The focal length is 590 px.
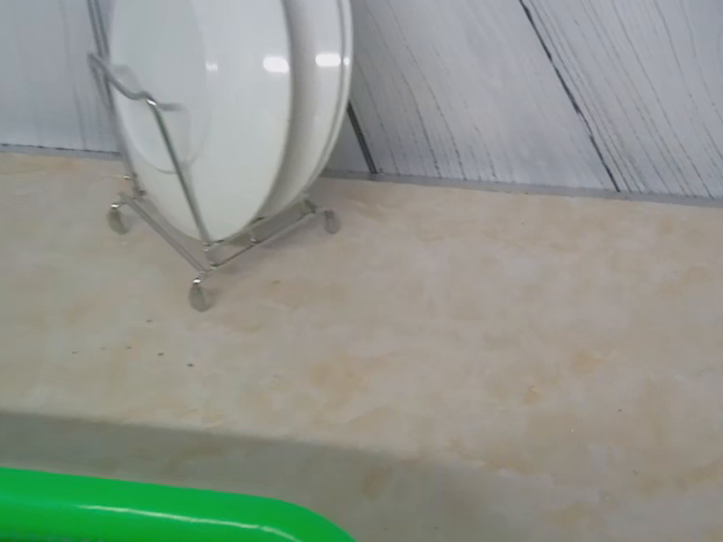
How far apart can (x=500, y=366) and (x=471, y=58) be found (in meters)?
0.235

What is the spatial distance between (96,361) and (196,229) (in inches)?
3.89

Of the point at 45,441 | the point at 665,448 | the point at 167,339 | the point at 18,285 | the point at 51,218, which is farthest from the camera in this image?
the point at 51,218

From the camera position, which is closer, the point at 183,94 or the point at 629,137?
the point at 183,94

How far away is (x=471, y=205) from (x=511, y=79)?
9.9cm

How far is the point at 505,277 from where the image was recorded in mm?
431

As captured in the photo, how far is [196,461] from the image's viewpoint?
350 mm

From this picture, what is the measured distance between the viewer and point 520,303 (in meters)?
0.414

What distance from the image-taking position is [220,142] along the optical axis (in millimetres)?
372

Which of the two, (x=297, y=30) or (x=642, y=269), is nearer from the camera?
(x=297, y=30)

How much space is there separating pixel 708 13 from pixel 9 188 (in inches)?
22.23

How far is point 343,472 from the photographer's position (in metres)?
0.336

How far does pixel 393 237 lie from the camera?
0.468 m

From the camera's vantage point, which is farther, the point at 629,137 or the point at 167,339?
the point at 629,137

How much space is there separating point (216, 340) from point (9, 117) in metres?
0.331

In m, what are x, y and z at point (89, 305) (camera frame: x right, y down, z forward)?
(-0.181, 0.024, 0.439)

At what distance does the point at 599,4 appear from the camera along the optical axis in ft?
1.388

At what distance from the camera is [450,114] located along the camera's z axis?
50.2 cm

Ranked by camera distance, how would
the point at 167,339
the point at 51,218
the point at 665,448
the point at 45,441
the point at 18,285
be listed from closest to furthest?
the point at 665,448 → the point at 45,441 → the point at 167,339 → the point at 18,285 → the point at 51,218

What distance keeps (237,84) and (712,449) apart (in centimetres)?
34.4

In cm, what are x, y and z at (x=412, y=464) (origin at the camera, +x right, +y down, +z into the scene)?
(3.1, 10.5, 33.5)

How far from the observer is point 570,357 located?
37.8cm

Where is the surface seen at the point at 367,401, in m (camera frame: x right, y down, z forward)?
(0.006, 0.077, 0.366)
